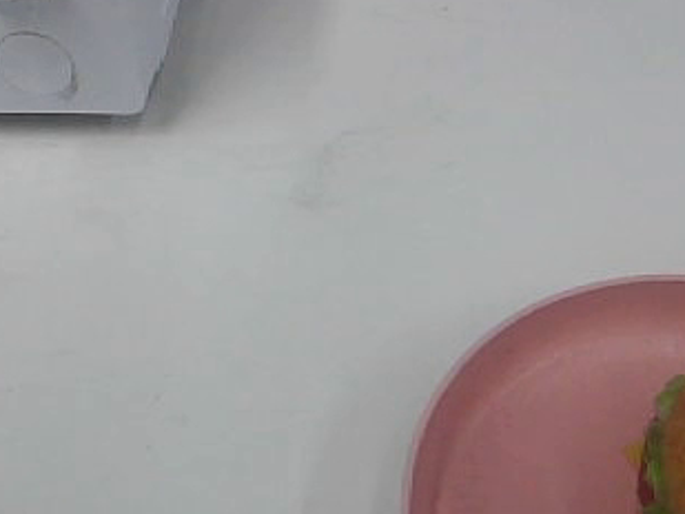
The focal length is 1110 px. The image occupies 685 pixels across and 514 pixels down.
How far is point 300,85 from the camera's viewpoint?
1.855ft

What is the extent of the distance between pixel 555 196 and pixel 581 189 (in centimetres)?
1.3

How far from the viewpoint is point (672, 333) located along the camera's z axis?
0.432 meters

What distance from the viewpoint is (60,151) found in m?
0.536

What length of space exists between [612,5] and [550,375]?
26.2cm

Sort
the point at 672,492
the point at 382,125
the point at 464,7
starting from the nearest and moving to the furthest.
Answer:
1. the point at 672,492
2. the point at 382,125
3. the point at 464,7

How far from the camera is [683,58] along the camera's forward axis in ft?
1.872

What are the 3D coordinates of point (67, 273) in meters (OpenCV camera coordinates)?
(-0.120, 0.007, 0.482)

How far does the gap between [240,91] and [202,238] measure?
0.336 feet

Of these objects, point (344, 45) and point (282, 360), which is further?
point (344, 45)

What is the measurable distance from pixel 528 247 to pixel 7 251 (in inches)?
9.06

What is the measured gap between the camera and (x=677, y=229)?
0.488 metres

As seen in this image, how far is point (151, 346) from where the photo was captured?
0.451 meters

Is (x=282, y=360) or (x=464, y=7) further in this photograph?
(x=464, y=7)

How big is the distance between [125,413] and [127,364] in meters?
0.024

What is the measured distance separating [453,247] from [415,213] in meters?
0.027

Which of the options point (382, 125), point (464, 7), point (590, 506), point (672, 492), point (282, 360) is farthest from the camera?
point (464, 7)

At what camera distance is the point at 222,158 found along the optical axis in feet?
1.738

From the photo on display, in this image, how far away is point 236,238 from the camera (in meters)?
0.493

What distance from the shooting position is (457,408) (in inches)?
15.90

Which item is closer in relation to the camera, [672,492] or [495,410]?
[672,492]

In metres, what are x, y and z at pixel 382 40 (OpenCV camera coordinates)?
(0.021, -0.113, 0.589)

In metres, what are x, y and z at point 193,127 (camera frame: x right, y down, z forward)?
(-0.073, -0.063, 0.545)
